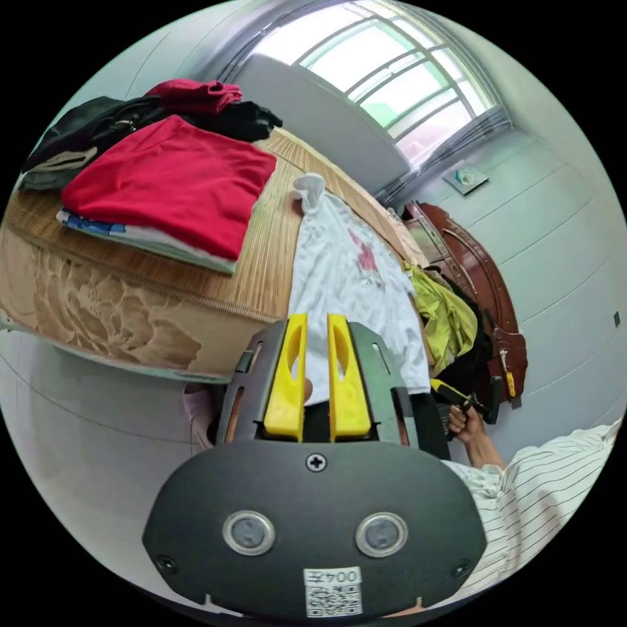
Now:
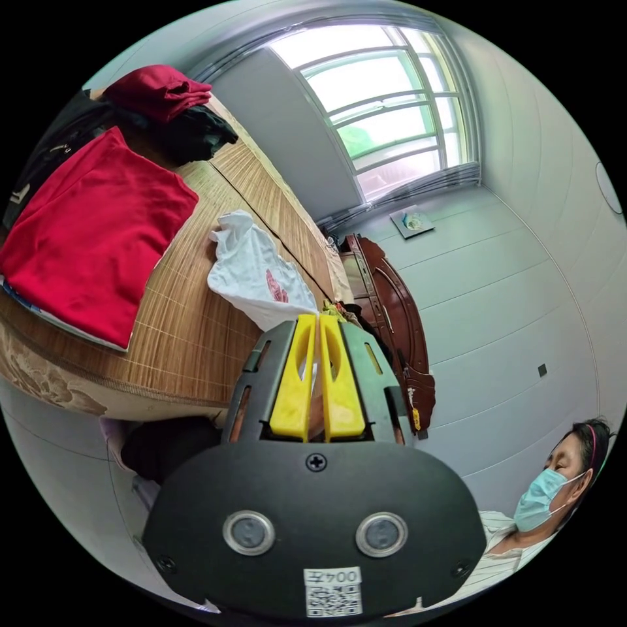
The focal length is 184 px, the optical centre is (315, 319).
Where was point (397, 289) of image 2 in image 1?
[470, 247]
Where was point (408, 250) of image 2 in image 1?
[470, 206]
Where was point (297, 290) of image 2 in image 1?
[379, 248]
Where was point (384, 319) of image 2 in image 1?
[464, 279]
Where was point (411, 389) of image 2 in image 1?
[503, 352]
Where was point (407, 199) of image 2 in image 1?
[452, 156]
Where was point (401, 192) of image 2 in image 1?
[444, 150]
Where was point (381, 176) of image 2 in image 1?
[417, 141]
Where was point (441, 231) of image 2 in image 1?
[495, 181]
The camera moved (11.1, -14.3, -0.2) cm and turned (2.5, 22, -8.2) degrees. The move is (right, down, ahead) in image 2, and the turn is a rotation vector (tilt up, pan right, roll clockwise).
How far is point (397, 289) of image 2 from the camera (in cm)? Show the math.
In image 1: (470, 247)
Lens distortion: too large to triangulate
Estimated depth ≈ 205.7 cm
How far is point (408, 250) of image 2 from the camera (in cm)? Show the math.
In image 1: (470, 206)
Lens distortion: too large to triangulate
Estimated depth ≈ 230.1 cm
